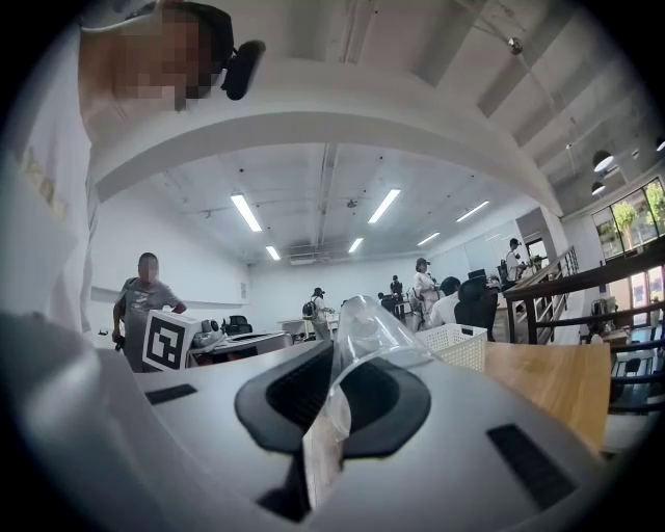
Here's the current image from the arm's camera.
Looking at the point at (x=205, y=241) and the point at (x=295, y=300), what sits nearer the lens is the point at (x=205, y=241).
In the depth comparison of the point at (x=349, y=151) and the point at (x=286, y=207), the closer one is the point at (x=349, y=151).
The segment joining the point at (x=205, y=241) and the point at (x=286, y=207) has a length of 7.6 ft.
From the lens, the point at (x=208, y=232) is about 11.2 ft away.
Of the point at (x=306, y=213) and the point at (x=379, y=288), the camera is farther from the point at (x=379, y=288).
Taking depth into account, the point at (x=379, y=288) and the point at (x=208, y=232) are 18.5 ft apart.
